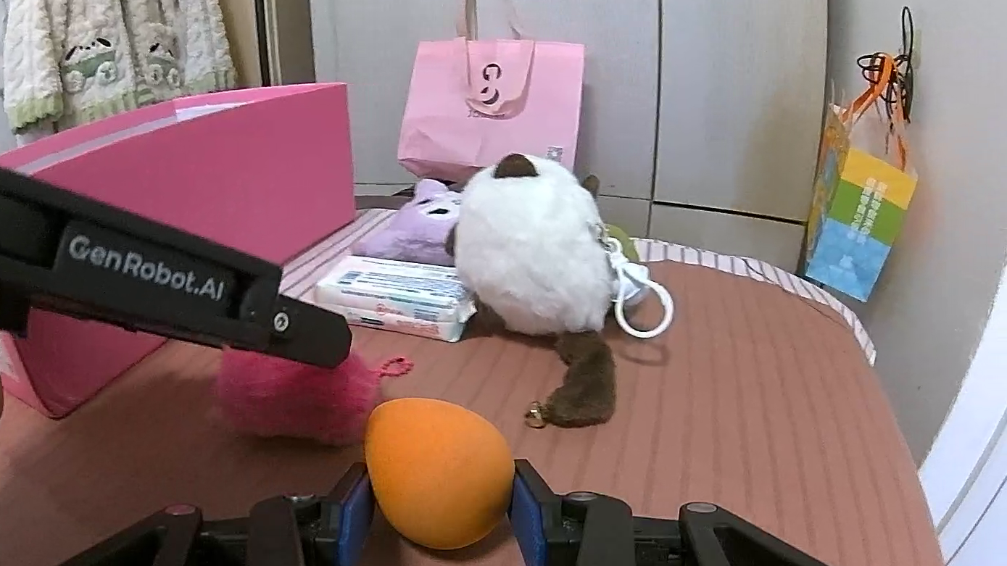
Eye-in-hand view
the orange sponge egg depth value ... 12 cm.
the orange sponge egg width, estimated ... 3 cm.
